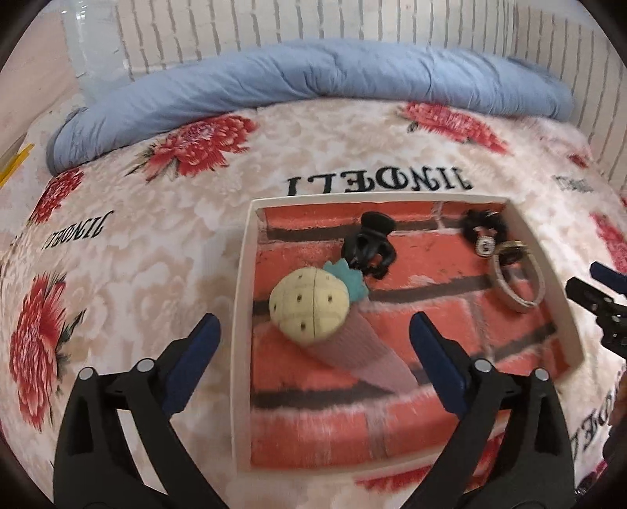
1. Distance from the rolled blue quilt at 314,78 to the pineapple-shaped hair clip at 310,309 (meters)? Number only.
0.544
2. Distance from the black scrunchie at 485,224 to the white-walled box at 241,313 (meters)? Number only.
0.280
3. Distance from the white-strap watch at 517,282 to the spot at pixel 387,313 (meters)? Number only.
0.170
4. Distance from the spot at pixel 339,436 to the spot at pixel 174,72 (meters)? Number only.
0.850
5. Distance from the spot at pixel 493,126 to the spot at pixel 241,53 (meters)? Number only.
0.726
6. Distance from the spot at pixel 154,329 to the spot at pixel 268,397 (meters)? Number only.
0.126
